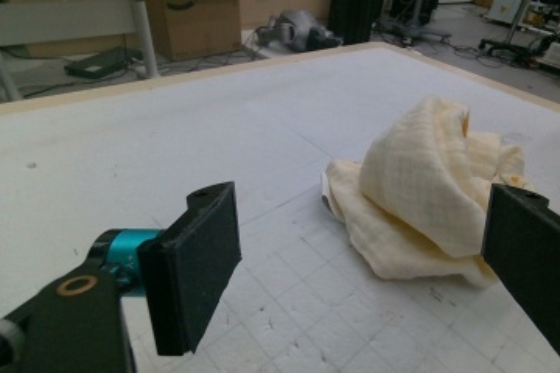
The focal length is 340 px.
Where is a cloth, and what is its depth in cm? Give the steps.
Position in the image: (406, 198)
Edges: (390, 129), (494, 282)
Span in pixels = sqrt((494 - 390)**2 + (282 - 129)**2) = 185 px
Actual span ~ 10.6 cm
Depth = focal length * actual span / span in pixels = 340 * 10.6 / 185 = 19.5 cm
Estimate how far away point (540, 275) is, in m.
0.08
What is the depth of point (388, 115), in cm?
36.8
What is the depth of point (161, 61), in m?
2.11
